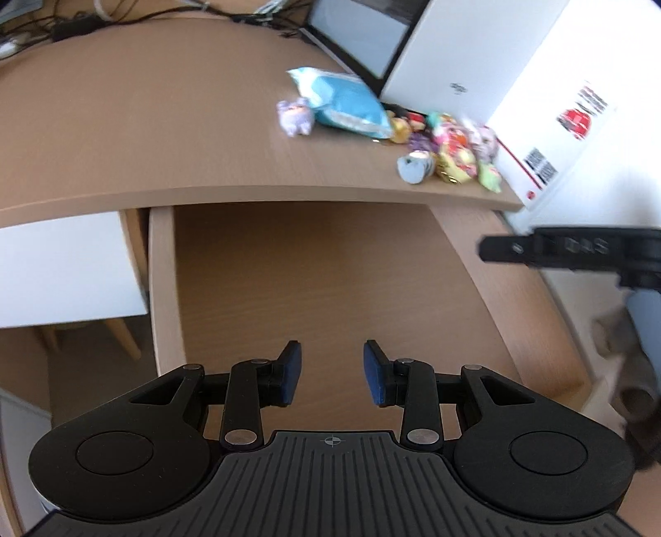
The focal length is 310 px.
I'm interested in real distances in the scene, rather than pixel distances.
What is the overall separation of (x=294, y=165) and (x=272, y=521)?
9.48 inches

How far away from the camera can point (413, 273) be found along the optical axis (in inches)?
15.51

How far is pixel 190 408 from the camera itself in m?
0.07

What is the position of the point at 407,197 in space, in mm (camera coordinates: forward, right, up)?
(289, 65, 71)

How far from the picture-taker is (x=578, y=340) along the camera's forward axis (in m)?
0.34

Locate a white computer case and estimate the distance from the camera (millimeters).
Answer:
(462,62), 331 millimeters

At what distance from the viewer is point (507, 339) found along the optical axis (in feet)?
1.29

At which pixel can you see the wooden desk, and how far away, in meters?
[145, 124], 0.206 meters

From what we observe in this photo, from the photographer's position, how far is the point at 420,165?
0.915 ft

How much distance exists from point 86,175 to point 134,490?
21.5cm

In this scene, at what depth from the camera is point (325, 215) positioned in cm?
38.9

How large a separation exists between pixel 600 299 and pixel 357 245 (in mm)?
349

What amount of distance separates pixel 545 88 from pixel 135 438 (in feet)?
1.80

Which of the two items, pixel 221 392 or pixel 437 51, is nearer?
pixel 221 392

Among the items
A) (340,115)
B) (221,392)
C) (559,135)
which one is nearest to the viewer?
(221,392)

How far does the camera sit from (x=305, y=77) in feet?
0.97

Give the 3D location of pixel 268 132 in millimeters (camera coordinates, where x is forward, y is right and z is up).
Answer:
(256, -63, 125)

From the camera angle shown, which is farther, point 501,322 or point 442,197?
point 501,322

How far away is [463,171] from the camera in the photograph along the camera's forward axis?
327mm
